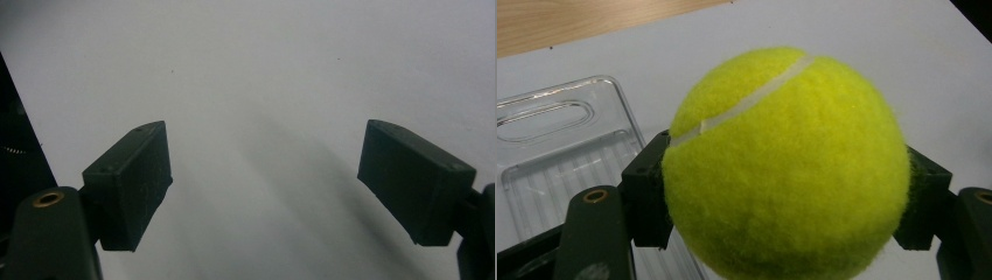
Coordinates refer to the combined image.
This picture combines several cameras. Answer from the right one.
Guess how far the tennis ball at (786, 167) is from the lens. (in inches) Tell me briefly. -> The distance between the lens and the tennis ball at (786, 167) is 1.5 inches.
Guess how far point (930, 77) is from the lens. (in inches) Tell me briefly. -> The distance between the lens and point (930, 77) is 13.9 inches.
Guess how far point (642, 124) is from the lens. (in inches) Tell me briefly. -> The distance between the lens and point (642, 124) is 9.1 inches.
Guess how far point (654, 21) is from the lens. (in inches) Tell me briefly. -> The distance between the lens and point (654, 21) is 10.9 inches.
